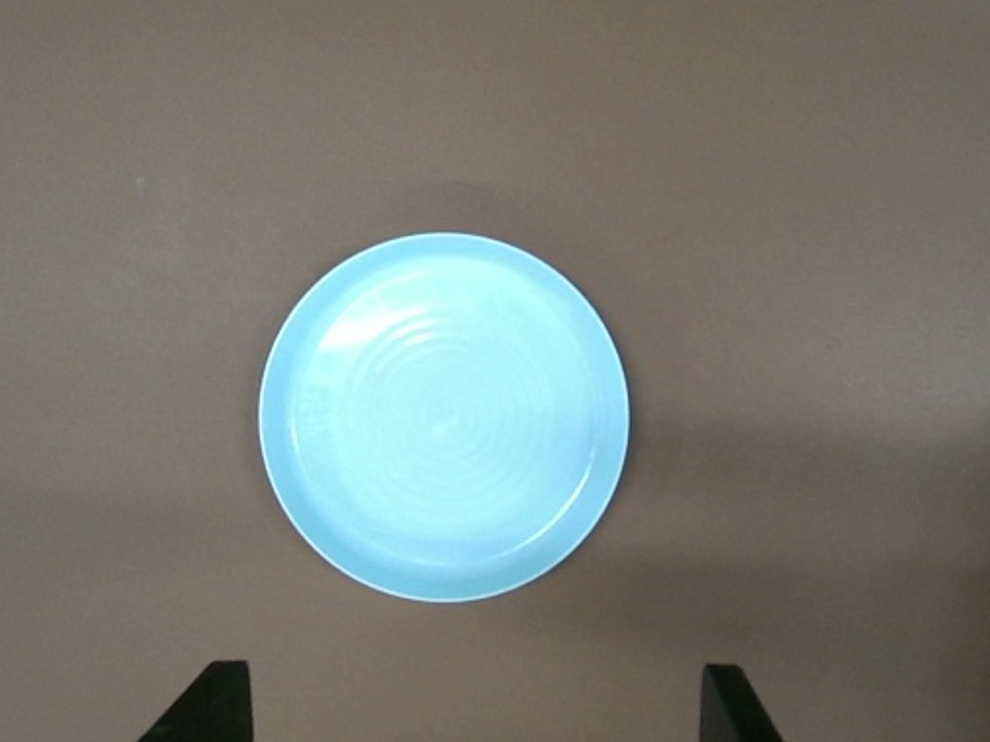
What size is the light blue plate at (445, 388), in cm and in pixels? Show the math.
True span ≈ 18.6 cm
Opposite edges: (444, 235), (444, 601)
Span in the image = 601 - 235 = 366 px
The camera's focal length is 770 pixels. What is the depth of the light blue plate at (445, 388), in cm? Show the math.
Depth = focal length · true span / span in the image = 770 · 18.6 / 366 = 39.1 cm
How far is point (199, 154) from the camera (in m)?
0.391
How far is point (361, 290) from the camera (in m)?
0.386
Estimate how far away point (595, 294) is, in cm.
39.9
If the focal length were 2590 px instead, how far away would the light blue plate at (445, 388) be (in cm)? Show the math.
Depth = focal length · true span / span in the image = 2590 · 18.6 / 366 = 131.6 cm
